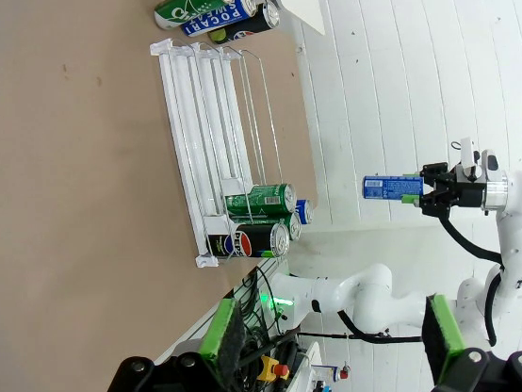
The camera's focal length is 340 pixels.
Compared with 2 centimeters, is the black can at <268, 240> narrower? No.
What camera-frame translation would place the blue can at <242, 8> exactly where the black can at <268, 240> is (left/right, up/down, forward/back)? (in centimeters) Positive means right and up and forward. 4.7, -39.8, -1.0
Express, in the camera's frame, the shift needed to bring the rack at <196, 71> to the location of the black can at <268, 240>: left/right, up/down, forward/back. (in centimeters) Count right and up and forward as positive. 13.2, -29.4, -5.0
